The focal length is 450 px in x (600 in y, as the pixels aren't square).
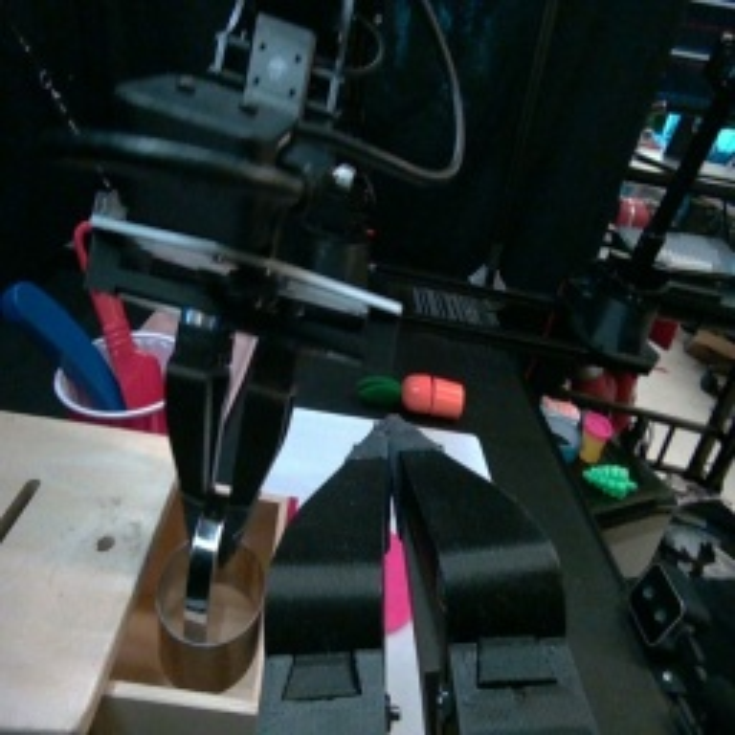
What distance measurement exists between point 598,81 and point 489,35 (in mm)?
182

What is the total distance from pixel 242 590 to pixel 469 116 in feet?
2.10

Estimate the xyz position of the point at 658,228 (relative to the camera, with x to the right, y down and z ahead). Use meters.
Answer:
(0.419, -0.159, 0.646)

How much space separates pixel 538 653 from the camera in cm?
6.9

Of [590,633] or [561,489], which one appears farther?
[561,489]

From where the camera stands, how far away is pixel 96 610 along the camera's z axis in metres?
0.19

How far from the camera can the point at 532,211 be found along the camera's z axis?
2.495 ft

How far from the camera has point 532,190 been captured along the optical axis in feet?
2.47

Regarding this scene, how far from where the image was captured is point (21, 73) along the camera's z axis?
0.55 metres

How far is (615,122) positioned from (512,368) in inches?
14.04

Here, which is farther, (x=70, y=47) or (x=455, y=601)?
(x=70, y=47)

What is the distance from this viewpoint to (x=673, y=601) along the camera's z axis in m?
0.33

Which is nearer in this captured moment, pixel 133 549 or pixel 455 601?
pixel 455 601

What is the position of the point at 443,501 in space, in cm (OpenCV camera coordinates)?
(1.5, 1.9, 9.1)

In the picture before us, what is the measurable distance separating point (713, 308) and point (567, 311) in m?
0.33

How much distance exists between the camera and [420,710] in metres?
0.28

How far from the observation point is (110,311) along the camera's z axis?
0.31 m

